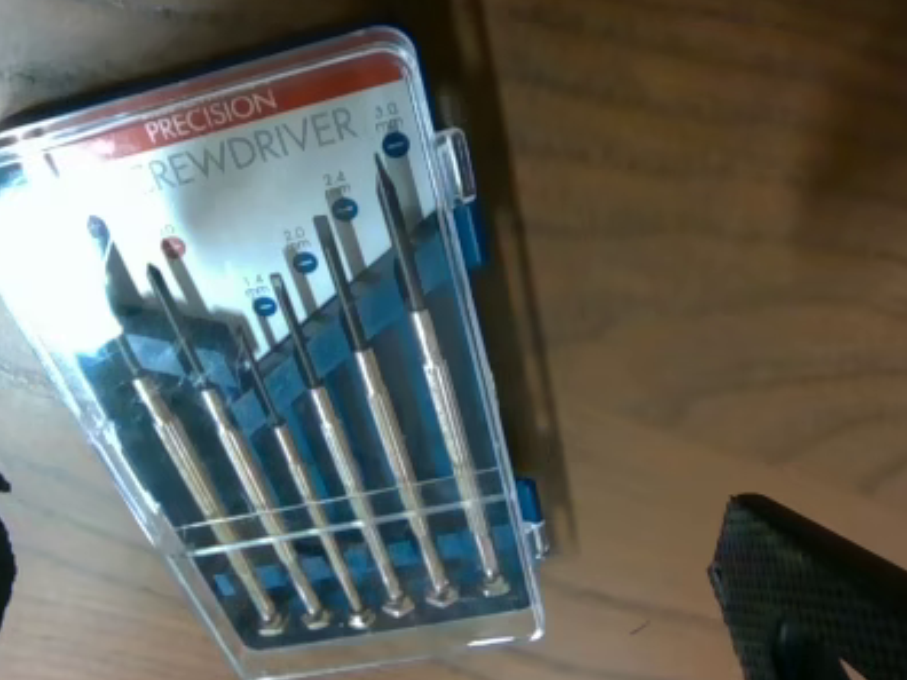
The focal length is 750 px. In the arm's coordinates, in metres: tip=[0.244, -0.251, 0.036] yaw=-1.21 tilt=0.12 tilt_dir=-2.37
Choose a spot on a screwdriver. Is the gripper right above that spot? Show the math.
Screwdriver: at (436, 369)
Where the gripper would land: (345, 361)
Error right in the image ≈ 0.016 m
Error up in the image ≈ -0.002 m
Image right, in the arm's axes = (cos(yaw), sin(yaw)) = (cos(-1.21), sin(-1.21)) = (0.353, -0.936)
Image up, in the arm's axes = (-sin(yaw), cos(yaw)) = (0.936, 0.353)
Move = error right * image right + error up * image up = 0.016 * (0.353, -0.936) + (-0.002) * (0.936, 0.353) = (0.004, -0.016) m
Target = tip + move = (0.244, -0.251) + (0.004, -0.016) = (0.248, -0.267) m
Distance to move = sqrt(0.004^2 + (-0.016)^2) = 0.016 m
Lined up (within 0.02 m)? 0.016 < 0.02, so yes
